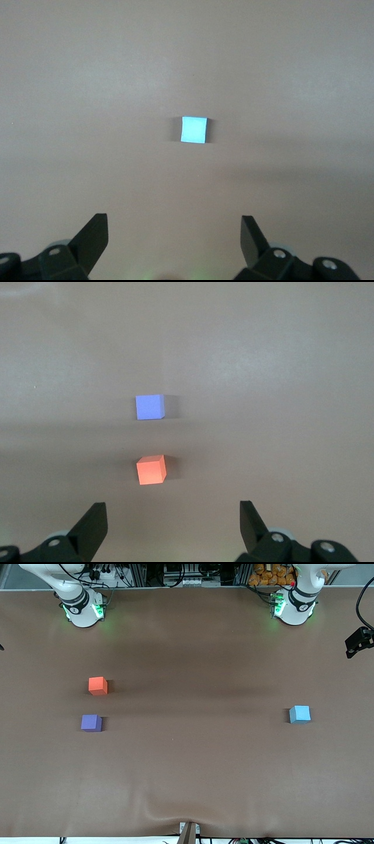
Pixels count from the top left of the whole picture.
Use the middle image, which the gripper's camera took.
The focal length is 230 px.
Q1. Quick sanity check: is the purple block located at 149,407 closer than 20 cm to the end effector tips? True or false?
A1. false

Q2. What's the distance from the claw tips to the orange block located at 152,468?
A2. 43.5 cm

